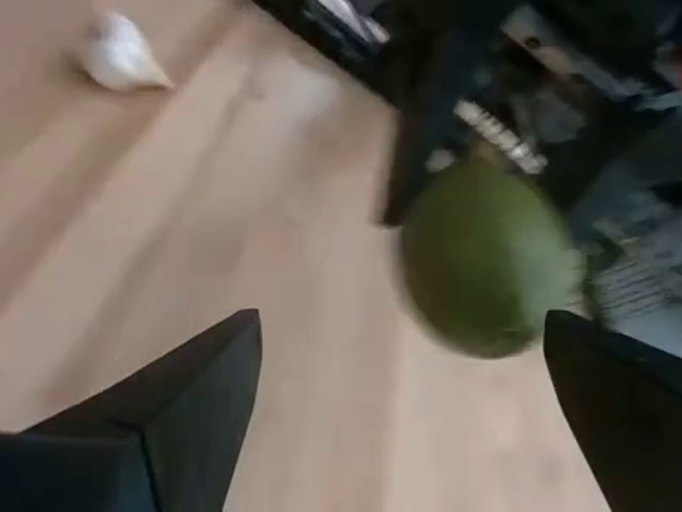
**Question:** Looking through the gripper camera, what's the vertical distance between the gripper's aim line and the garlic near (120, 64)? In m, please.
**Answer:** up: 0.056 m

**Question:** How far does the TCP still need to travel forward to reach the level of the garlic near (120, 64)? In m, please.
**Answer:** approximately 0.248 m

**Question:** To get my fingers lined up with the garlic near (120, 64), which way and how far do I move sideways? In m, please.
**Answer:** left: 0.171 m

